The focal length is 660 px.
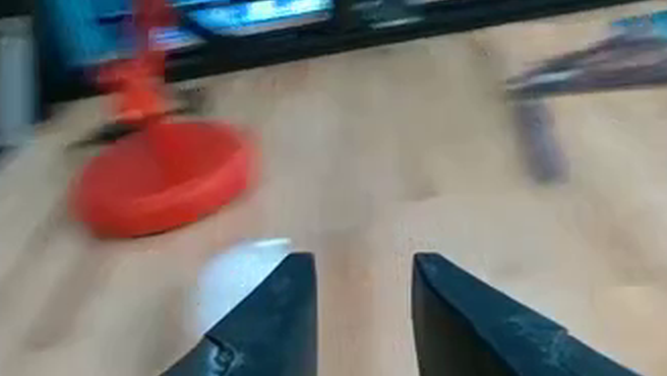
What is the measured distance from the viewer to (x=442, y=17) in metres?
0.74

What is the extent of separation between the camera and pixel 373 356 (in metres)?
0.33

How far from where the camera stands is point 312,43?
74.0 cm

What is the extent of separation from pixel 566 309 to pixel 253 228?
0.680ft

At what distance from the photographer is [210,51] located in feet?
2.48

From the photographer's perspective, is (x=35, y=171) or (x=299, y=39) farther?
(x=299, y=39)

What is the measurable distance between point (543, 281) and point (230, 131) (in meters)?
0.28

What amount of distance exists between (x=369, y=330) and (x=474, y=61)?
37.2 cm

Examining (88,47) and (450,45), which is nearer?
(450,45)

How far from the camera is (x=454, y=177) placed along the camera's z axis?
18.15 inches

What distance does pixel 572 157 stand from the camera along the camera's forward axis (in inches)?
17.99

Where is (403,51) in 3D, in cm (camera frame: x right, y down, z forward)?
(7.3, -14.4, 69.4)

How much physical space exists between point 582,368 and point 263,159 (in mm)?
475

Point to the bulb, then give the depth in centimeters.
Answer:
(238, 273), 40.5 centimeters

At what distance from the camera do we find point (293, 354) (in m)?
0.07

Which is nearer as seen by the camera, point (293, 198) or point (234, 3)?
point (293, 198)

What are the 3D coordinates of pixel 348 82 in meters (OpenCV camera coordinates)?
(0.014, -0.105, 0.646)

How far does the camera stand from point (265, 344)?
72mm
